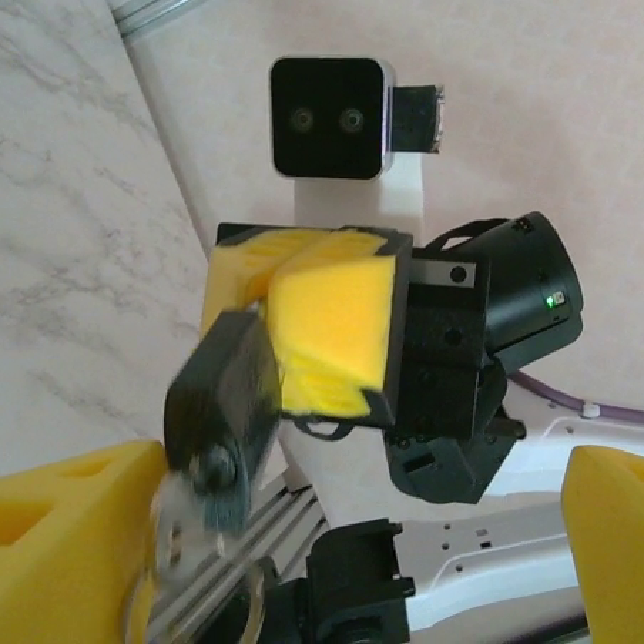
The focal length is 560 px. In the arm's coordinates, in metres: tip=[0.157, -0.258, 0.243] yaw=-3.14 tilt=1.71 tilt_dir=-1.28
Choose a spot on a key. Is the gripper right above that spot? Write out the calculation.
Key: at (215, 419)
Spot straight below the gripper: (248, 524)
Gap right in the image ≈ -0.021 m
Gap up in the image ≈ -0.005 m (measured in the arm's xy plane; from this camera angle, the point appears above the landing spot)
Image right, in the arm's axes = (cos(yaw), sin(yaw)) = (cos(-3.14), sin(-3.14)) = (-1.000, -0.002)
Image up, in the arm's axes = (-sin(yaw), cos(yaw)) = (0.002, -1.000)
Move = gap right × image right + gap up × image up = -0.021 × (-1.000, -0.002) + (-0.005) × (0.002, -1.000) = (0.021, 0.005) m
Goal = tip + move = (0.157, -0.258) + (0.021, 0.005) = (0.178, -0.253) m
Distance to move = √(0.021² + 0.005²) = 0.022 m
Lined up (within 0.02 m)? 0.022 ≥ 0.02, so no
